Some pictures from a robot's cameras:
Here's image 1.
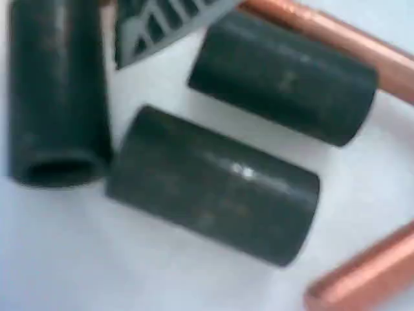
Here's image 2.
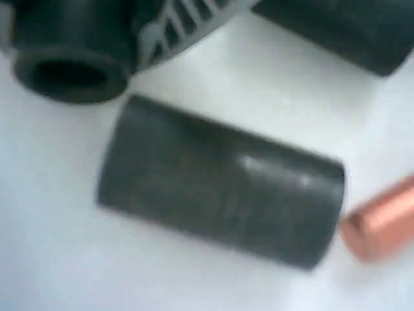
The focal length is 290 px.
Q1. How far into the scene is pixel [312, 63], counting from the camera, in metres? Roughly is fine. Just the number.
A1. 0.13

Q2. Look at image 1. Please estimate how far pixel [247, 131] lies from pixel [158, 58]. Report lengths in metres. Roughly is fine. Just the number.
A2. 0.06

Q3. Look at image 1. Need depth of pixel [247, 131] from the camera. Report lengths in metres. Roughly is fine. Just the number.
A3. 0.15

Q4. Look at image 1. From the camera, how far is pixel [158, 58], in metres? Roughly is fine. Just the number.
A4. 0.14

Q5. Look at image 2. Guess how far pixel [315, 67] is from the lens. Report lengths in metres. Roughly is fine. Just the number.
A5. 0.13

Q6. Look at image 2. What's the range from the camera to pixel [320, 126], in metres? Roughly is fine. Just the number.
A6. 0.14

